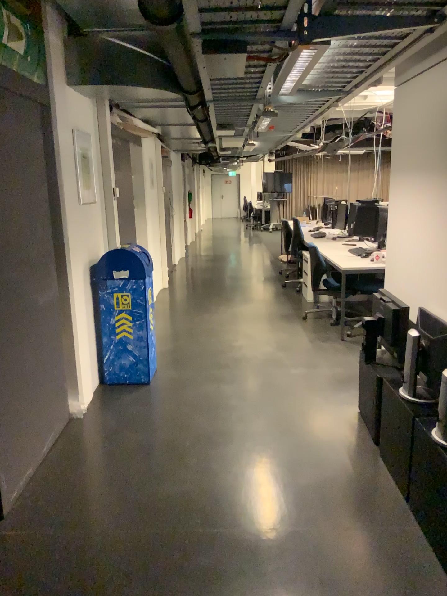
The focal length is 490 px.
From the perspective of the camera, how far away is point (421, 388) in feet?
7.70

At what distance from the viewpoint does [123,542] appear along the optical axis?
2.16 m

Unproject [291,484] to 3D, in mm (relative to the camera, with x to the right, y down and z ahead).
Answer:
(352, 991, 2543)

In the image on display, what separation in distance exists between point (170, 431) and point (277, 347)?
1.78 m

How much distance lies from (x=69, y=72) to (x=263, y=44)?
1779 mm

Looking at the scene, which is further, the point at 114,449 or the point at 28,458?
the point at 114,449

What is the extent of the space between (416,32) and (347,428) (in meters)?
2.20

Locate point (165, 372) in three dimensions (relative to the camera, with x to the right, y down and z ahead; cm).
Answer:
(-48, 68, 414)

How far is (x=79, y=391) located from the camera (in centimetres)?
350

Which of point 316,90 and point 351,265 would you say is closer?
point 316,90

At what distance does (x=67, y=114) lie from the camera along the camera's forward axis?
10.8ft

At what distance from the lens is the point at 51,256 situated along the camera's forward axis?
3039mm

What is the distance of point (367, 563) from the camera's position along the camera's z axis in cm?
201

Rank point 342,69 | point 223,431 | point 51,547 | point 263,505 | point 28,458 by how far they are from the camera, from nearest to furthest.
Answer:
1. point 51,547
2. point 263,505
3. point 28,458
4. point 342,69
5. point 223,431

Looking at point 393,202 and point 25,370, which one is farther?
point 393,202

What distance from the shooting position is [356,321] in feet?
16.1

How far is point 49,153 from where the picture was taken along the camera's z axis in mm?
2982

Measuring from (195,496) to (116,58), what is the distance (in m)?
2.80

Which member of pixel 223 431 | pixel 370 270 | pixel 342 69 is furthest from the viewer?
pixel 370 270

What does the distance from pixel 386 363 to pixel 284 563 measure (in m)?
1.24

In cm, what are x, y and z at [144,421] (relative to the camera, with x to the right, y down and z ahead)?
(-52, 86, 328)

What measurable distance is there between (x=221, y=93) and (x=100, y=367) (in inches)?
87.4

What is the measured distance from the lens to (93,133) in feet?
12.6
